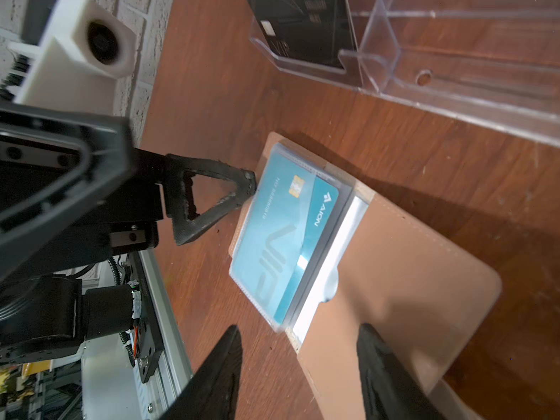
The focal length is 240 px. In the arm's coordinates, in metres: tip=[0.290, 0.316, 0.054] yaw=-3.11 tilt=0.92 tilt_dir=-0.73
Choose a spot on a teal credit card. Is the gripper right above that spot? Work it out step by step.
Teal credit card: pixel (295, 198)
Where the gripper would land: (341, 316)
Gap right in the image ≈ -0.029 m
Gap up in the image ≈ 0.057 m
Image right, in the arm's axes = (cos(yaw), sin(yaw)) = (cos(-3.11), sin(-3.11)) = (-1.000, -0.032)
Image up, in the arm's axes = (-sin(yaw), cos(yaw)) = (0.032, -1.000)
Move = gap right · image right + gap up · image up = -0.029 · (-1.000, -0.032) + 0.057 · (0.032, -1.000) = (0.031, -0.056) m
Target = tip + move = (0.290, 0.316) + (0.031, -0.056) = (0.321, 0.260) m
Length of the move = √(0.031² + (-0.056)²) = 0.064 m
Lined up (within 0.02 m)? 0.064 ≥ 0.02, so no
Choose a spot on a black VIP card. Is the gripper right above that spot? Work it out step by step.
Black VIP card: pixel (304, 22)
Where the gripper would land: (341, 316)
Gap right in the image ≈ -0.010 m
Gap up in the image ≈ 0.146 m
Image right, in the arm's axes = (cos(yaw), sin(yaw)) = (cos(-3.11), sin(-3.11)) = (-1.000, -0.032)
Image up, in the arm's axes = (-sin(yaw), cos(yaw)) = (0.032, -1.000)
Move = gap right · image right + gap up · image up = -0.010 · (-1.000, -0.032) + 0.146 · (0.032, -1.000) = (0.015, -0.146) m
Target = tip + move = (0.290, 0.316) + (0.015, -0.146) = (0.305, 0.170) m
Length of the move = √(0.015² + (-0.146)²) = 0.147 m
Lined up (within 0.02 m)? 0.147 ≥ 0.02, so no
